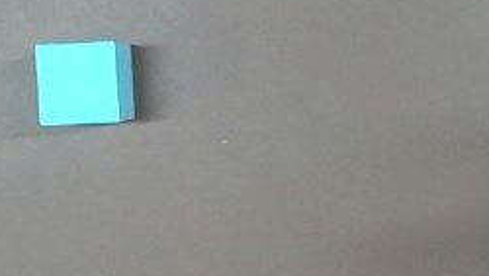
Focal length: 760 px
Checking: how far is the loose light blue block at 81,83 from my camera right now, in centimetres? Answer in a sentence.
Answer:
In this image, the depth of the loose light blue block at 81,83 is roughly 55.0 cm.
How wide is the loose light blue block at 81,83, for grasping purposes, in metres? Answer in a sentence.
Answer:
A gripper closing on the loose light blue block at 81,83 needs an opening of about 0.071 m.
